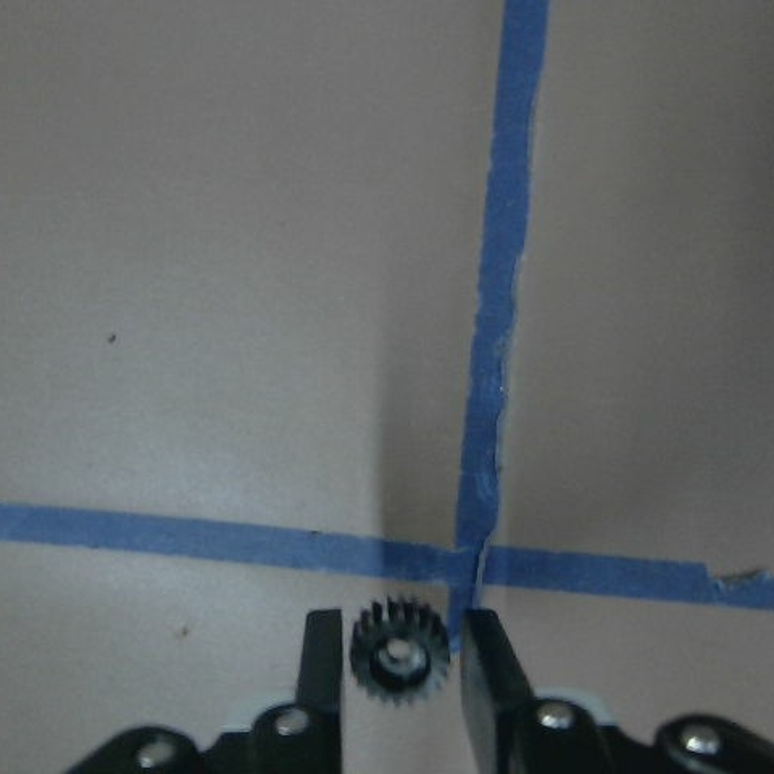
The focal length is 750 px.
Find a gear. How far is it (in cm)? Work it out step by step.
Position in the image: (399, 640)
Edges: (399, 600), (399, 702)
Size in the image = 702 - 600 = 102 px
Physical size: about 2.2 cm
Depth = focal length * physical size / size in the image = 750 * 2.2 / 102 = 16.2 cm
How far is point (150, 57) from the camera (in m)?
0.181
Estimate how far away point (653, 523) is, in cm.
18.3
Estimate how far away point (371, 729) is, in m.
0.194
